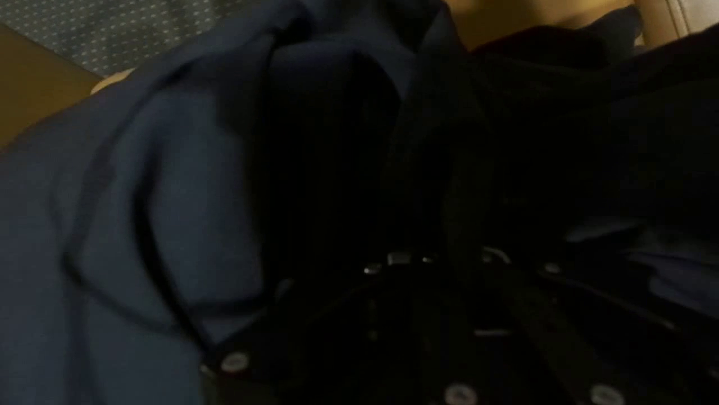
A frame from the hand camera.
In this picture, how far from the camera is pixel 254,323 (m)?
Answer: Pixel 254,323 sits about 0.098 meters away.
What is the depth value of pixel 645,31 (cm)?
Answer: It's roughly 37.0 centimeters from the lens.
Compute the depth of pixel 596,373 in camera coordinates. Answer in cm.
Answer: Approximately 7.3 centimeters.
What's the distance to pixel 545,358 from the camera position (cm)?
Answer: Close to 8.0 centimeters.
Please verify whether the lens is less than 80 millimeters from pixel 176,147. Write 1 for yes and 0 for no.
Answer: 0
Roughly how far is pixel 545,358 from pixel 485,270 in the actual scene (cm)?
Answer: My estimate is 4.0 centimeters.
